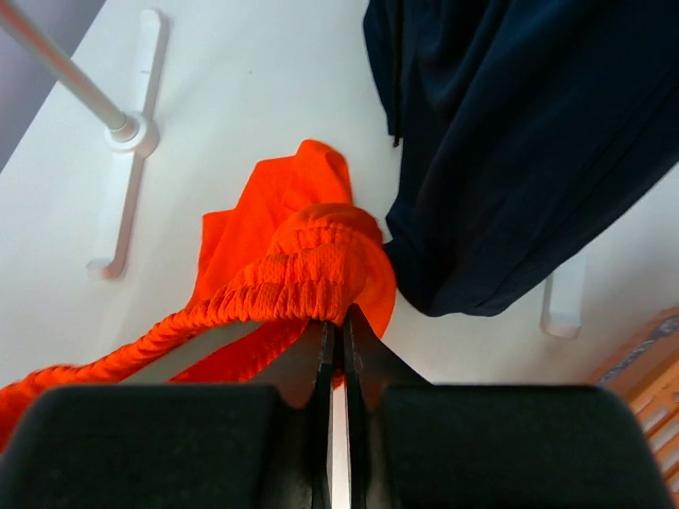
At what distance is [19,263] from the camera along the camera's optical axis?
50.2cm

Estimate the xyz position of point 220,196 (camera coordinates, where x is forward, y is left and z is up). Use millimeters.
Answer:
(497, 148, 75)

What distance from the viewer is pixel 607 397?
1.34 inches

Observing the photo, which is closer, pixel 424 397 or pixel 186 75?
pixel 424 397

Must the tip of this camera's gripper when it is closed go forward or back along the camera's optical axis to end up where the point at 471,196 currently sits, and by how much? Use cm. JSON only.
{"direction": "forward", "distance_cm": 5.6}

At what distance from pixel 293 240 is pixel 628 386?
0.252 metres

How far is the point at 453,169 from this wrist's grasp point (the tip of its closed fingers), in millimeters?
101

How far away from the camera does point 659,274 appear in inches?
16.44

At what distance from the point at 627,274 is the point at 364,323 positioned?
1.359 feet

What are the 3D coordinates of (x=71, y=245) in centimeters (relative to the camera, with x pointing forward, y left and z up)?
(50.1, 33.1, 1.7)

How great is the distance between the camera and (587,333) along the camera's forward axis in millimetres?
411

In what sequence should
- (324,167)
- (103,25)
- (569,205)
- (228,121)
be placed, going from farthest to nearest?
(103,25), (228,121), (324,167), (569,205)

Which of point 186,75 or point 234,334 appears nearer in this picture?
point 234,334

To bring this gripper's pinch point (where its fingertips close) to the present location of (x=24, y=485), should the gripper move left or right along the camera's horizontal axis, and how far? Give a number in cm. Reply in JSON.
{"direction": "left", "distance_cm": 2.1}

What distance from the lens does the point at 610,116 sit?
11.3 cm

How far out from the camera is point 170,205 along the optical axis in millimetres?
501

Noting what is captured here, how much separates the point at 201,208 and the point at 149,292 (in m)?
0.114

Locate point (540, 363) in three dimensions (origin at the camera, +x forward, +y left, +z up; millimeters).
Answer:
(409, -195, -103)

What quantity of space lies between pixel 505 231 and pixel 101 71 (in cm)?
60.8

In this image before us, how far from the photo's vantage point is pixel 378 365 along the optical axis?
89 mm

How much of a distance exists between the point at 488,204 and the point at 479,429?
6.76 inches

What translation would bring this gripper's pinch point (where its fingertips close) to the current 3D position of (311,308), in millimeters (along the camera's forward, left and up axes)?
(-14, 9, 3)

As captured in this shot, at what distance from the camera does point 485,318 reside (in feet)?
1.398

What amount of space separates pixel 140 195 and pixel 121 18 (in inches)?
11.21

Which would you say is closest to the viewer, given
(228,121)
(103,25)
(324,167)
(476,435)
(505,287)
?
(476,435)

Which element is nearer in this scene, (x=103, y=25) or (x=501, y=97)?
(x=501, y=97)

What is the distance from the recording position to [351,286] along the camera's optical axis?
146 millimetres
